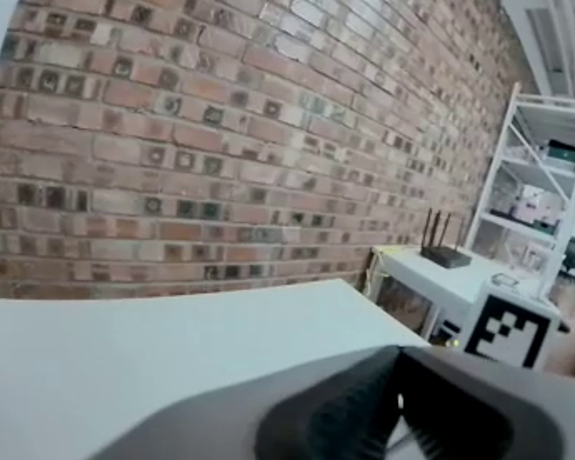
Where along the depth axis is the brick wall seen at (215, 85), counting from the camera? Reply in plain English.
63.3 centimetres.
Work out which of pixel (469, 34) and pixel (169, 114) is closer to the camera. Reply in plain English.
Pixel (169, 114), it seems.
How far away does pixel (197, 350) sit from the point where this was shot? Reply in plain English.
I'd say 38.3 centimetres.
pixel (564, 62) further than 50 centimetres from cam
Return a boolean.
true
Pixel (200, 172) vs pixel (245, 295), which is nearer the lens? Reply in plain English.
The nearer one is pixel (245, 295).
